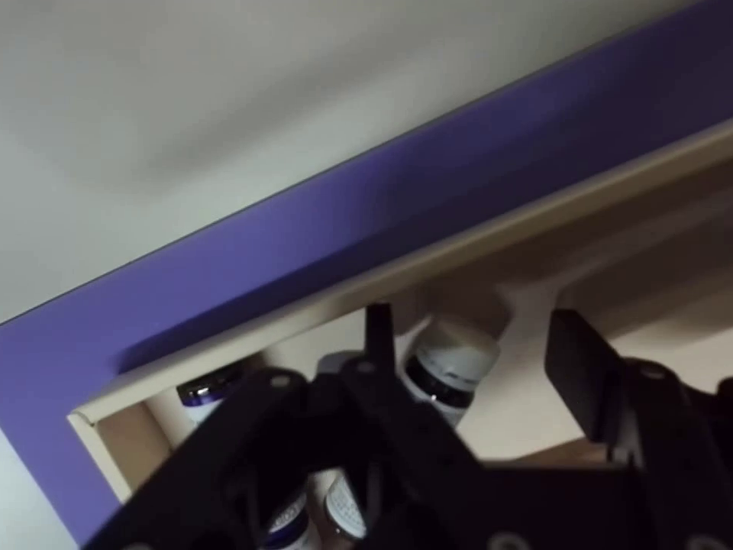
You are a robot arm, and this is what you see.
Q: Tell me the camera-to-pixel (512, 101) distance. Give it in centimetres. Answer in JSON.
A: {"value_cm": 15.7}
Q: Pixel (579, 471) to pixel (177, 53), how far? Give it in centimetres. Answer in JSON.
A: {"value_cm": 15.3}
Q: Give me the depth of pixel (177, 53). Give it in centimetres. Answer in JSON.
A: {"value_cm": 16.6}
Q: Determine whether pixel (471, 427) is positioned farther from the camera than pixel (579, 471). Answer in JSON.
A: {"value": true}
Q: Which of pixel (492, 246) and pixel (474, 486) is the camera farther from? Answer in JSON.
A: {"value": "pixel (492, 246)"}
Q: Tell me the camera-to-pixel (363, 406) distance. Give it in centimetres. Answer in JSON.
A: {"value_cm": 10.7}
